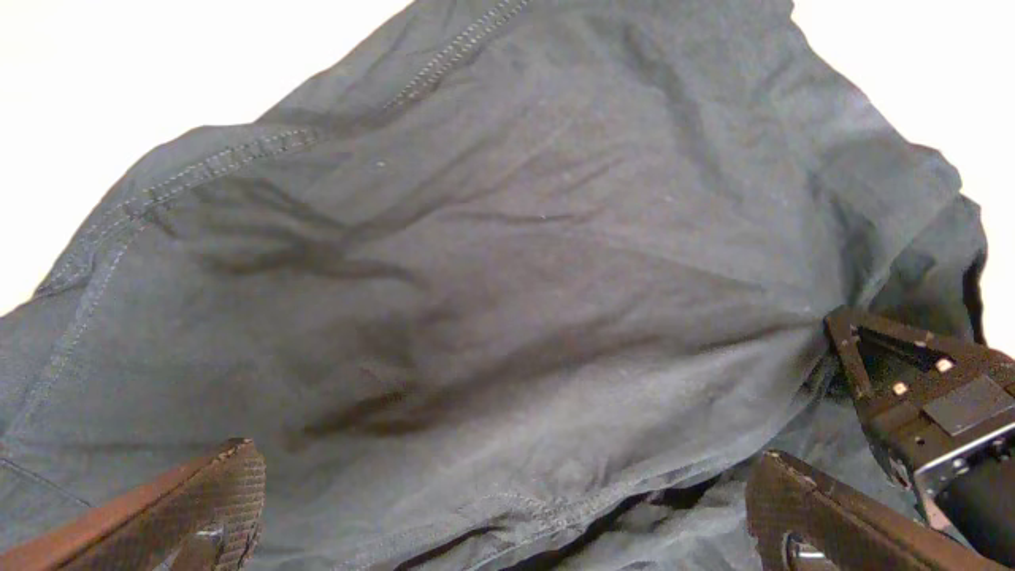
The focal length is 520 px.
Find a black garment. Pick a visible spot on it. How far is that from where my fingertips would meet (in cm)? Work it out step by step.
Where the fingertips would meet: pixel (505, 469), depth ≈ 9.5 cm
Black garment: pixel (473, 279), depth ≈ 27.5 cm
Ahead = object depth − fingertip depth = 27.5 − 9.5 = 18.0 cm
Right of the fingertips ≈ -1.9 cm
Down from the fingertips ≈ -3.8 cm
Distance = √(ahead² + right² + down²) = √(18.0² + (-1.9)² + (-3.8)²) = 18.5 cm
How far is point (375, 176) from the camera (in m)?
0.26
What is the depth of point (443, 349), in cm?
27.3
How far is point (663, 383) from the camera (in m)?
0.28
